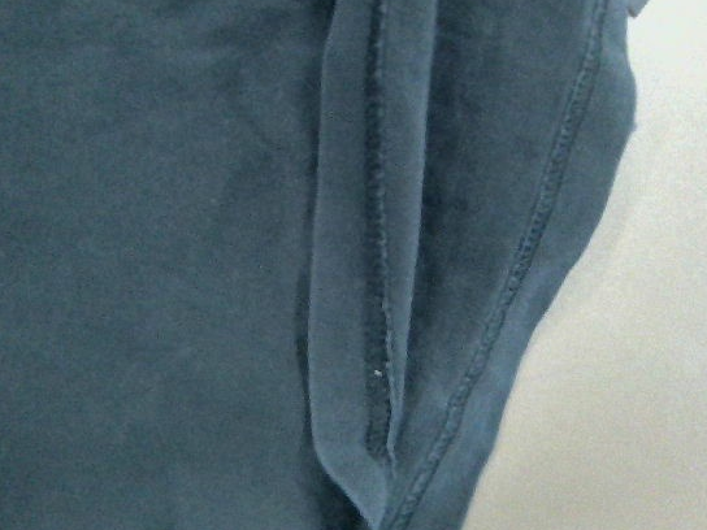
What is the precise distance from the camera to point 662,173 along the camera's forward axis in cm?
18.9

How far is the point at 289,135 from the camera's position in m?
0.163

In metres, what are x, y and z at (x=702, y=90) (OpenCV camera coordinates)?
(0.110, -0.055, 0.190)

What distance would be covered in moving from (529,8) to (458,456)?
0.420 feet

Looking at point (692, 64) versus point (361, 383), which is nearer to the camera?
point (361, 383)

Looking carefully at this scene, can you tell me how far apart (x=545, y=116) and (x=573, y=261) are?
4.4 cm

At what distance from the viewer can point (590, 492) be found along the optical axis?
0.626ft

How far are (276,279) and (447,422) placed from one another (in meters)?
0.062

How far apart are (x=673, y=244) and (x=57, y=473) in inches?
7.55

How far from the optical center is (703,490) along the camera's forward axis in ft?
0.656

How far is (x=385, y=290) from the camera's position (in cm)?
16.1

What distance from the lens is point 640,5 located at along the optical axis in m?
0.182

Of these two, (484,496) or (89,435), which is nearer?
(89,435)

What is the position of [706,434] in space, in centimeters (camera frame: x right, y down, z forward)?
(11.6, 5.6, 19.9)

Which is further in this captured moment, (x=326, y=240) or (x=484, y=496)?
(x=484, y=496)

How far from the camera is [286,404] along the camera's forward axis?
0.541 ft

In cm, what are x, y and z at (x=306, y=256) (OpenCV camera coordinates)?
(-1.3, -0.2, 16.5)

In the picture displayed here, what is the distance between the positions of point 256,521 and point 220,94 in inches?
4.61

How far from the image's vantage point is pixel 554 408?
0.186m

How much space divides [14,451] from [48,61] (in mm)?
101

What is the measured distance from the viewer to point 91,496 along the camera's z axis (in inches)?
6.17
